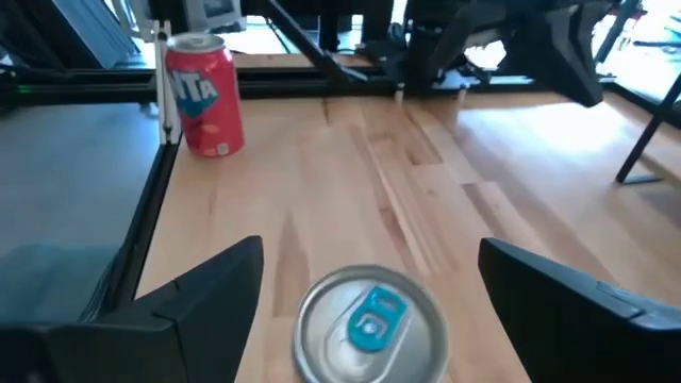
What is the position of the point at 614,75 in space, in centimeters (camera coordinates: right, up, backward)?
(50.3, 22.2, -64.4)

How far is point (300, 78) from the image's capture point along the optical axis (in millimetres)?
557

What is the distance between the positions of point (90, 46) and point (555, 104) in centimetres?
295.5

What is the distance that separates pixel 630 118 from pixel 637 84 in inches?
4.83

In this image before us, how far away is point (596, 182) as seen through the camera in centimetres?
41.6

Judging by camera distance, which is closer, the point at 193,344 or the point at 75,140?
the point at 193,344

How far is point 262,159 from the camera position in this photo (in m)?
0.407

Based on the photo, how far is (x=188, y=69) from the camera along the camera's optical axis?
32.7cm

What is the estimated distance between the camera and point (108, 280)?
270 mm

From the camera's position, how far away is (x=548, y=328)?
7.5cm

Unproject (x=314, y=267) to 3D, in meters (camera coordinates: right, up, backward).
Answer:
(-0.028, -0.064, -0.296)

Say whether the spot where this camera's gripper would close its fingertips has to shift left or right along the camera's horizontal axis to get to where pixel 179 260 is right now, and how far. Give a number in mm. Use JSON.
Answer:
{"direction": "left", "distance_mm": 153}

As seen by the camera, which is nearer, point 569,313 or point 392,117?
point 569,313

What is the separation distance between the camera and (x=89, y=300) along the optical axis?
10.08 inches

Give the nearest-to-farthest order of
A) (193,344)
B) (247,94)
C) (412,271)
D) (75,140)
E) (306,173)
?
(193,344)
(412,271)
(306,173)
(75,140)
(247,94)

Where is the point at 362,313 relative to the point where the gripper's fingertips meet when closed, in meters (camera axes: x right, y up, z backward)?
(-0.005, -0.023, -0.011)

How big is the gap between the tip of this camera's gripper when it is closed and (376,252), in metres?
0.207

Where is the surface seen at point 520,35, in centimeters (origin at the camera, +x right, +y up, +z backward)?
(13.8, 12.5, -27.2)

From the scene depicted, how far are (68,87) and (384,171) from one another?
46.1 centimetres

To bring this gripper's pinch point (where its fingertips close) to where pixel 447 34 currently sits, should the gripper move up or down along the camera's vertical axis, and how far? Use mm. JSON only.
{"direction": "up", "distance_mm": 140}

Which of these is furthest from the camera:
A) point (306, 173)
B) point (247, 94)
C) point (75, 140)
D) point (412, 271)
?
point (247, 94)

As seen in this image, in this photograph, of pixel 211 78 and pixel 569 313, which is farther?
pixel 211 78

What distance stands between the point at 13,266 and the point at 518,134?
577 millimetres

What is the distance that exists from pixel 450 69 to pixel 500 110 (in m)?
0.108

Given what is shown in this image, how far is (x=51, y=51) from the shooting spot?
7.486 ft

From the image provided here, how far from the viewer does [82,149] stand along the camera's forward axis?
417mm

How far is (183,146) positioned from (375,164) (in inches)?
9.12
